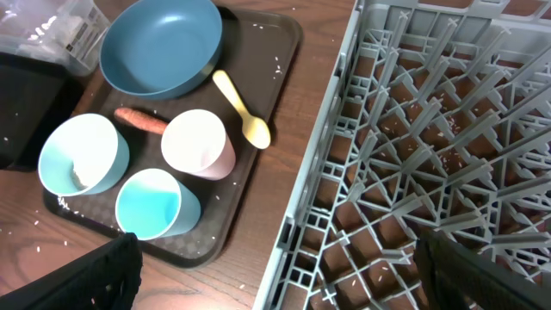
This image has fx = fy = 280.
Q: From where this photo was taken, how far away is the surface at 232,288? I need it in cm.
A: 34.1
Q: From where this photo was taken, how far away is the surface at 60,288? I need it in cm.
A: 6.5
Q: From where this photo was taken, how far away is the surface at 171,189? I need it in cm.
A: 35.5
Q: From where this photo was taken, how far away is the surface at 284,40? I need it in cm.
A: 45.3
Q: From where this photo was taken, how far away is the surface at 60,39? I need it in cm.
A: 42.3
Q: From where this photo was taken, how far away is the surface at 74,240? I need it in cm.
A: 39.1
